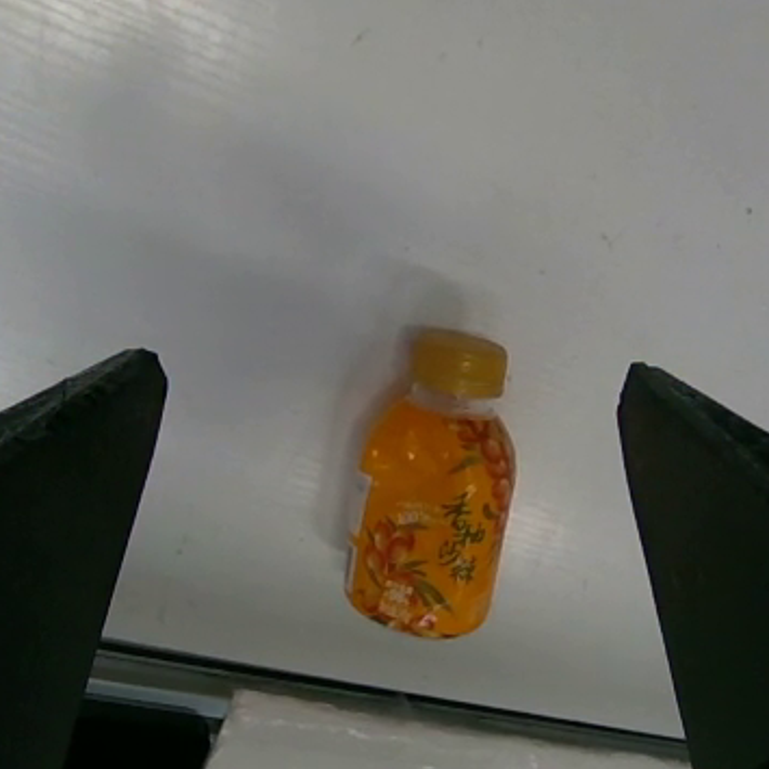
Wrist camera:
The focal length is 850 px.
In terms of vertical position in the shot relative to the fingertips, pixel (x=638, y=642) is further down.
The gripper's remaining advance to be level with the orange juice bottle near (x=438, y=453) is 7 cm.
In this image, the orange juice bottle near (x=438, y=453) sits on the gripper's right.
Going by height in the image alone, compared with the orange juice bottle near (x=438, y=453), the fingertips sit higher.
